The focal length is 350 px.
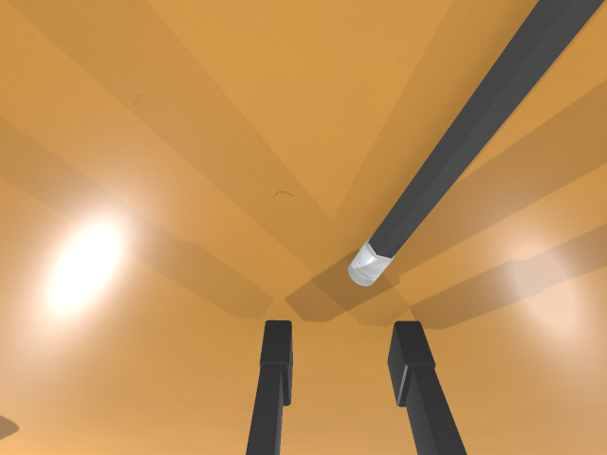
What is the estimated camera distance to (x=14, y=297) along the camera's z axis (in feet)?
0.362

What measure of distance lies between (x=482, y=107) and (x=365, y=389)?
5.20 inches

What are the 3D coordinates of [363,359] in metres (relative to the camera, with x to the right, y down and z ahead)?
(0.022, 0.049, 0.131)

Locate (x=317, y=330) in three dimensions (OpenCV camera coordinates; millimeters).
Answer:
(5, 34, 116)

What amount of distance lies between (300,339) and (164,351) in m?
0.054

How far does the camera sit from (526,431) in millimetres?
184

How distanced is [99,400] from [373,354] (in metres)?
0.147

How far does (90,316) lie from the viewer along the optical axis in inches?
4.60

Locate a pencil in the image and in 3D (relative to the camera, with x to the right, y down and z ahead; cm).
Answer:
[475, 125], at (2.6, -1.5, 5.4)

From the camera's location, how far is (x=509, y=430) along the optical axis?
184 millimetres

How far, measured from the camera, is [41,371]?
15.5cm

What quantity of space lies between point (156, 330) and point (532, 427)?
18.6 centimetres

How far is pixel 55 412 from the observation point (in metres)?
0.201

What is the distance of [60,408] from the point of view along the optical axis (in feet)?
0.636

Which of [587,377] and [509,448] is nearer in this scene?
[587,377]

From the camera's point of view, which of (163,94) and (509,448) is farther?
(509,448)

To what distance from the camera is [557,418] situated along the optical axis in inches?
6.56

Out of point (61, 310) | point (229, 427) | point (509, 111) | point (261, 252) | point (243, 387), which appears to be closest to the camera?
point (509, 111)
